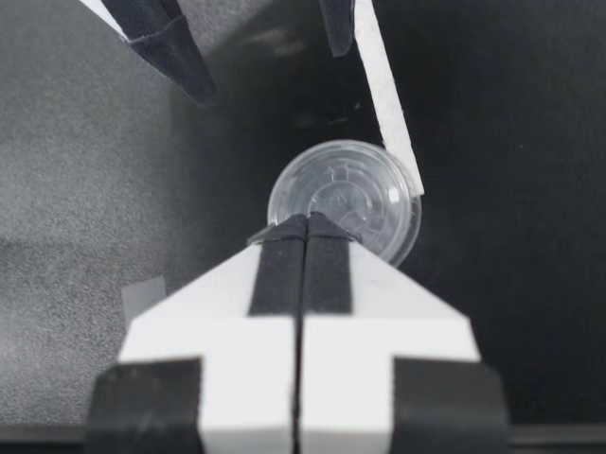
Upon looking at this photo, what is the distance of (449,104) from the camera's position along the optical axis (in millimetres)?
211

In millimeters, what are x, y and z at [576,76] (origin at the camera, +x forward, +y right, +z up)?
(200, 92, 53)

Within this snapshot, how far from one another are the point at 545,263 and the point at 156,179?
0.147 m

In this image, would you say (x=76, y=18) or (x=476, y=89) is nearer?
(x=476, y=89)

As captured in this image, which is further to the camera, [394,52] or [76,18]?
[76,18]

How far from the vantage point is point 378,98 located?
219 millimetres

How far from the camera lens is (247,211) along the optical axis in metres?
0.225

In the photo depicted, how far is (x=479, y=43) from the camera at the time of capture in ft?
0.699

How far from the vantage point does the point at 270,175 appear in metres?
0.225

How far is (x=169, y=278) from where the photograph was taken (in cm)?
22.9

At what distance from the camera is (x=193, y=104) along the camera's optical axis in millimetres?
244

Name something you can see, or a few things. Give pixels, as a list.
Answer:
- cup (346, 194)

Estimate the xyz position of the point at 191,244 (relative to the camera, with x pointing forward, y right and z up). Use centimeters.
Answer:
(22.9, -4.1, -0.3)

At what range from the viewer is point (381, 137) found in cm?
21.5

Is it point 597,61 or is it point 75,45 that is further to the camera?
point 75,45

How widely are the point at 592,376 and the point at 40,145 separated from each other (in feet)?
0.764

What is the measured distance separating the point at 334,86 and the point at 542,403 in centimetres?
13.0

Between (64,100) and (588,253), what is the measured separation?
21.9 centimetres
